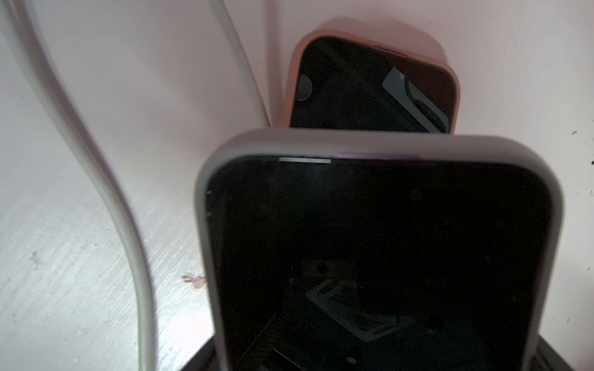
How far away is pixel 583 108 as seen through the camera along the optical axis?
159 millimetres

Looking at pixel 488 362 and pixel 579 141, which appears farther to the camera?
pixel 579 141

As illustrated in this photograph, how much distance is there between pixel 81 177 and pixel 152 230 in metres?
0.030

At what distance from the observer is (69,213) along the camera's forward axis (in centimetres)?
15.2

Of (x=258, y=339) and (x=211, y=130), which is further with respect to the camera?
(x=211, y=130)

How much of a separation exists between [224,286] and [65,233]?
98 millimetres

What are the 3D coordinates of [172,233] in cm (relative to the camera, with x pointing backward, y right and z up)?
(-15.6, -4.6, -1.7)

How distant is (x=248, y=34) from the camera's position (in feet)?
0.468

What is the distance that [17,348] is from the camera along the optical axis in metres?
0.161

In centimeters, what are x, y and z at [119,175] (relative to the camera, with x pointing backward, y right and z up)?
(-15.0, -6.4, 0.5)

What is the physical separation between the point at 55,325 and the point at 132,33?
10.7cm

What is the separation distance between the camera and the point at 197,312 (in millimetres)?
164

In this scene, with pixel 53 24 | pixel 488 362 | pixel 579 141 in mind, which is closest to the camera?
pixel 488 362

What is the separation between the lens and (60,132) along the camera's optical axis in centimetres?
14.6

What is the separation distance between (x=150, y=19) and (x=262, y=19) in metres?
0.040

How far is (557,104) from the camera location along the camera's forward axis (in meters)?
0.157

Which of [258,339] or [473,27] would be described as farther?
[473,27]

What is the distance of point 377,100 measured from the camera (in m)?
0.138

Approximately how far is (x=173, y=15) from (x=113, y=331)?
0.117 m

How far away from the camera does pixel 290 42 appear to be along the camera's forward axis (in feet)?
0.473

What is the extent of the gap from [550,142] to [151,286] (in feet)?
0.644

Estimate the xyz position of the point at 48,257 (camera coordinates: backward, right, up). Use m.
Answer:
(-0.155, -0.088, -0.023)

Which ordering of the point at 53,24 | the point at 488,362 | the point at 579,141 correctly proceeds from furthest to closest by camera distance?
the point at 579,141 → the point at 53,24 → the point at 488,362
